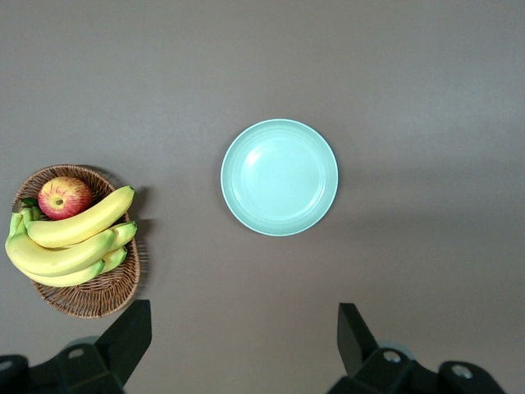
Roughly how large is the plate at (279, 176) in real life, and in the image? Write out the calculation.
Actual size ≈ 20.0 cm
Edges: (221, 177), (339, 177)
Size in the image = 339 - 221 = 118 px
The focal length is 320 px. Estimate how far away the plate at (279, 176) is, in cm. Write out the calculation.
Depth = focal length × actual size / size in the image = 320 × 20.0 / 118 = 54.2 cm
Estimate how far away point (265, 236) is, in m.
0.58
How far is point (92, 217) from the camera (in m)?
0.50
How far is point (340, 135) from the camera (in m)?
0.55
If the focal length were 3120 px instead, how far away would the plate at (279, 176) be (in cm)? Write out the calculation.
Depth = focal length × actual size / size in the image = 3120 × 20.0 / 118 = 528.8 cm
